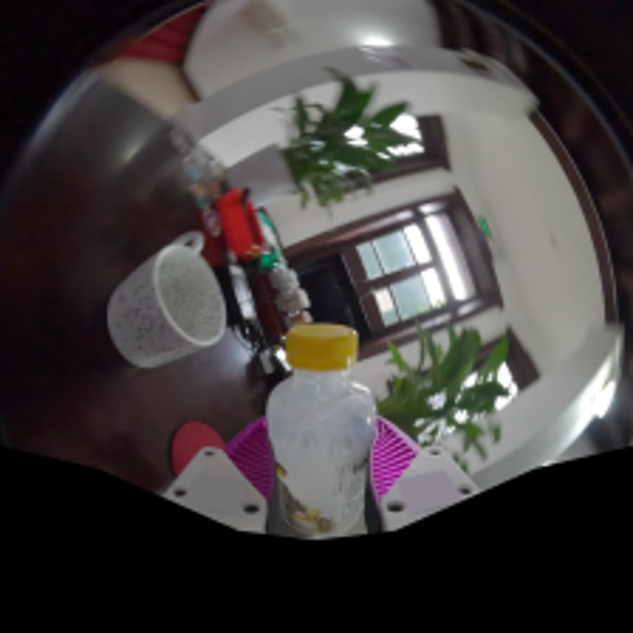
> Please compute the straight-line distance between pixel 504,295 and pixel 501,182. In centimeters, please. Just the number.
167
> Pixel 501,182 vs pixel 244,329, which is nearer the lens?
pixel 244,329
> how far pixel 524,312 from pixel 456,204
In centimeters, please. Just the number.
194
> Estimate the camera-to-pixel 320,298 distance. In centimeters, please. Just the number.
101
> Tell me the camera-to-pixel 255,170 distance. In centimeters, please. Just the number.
52
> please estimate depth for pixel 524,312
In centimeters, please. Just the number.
275
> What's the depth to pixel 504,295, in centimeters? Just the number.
290
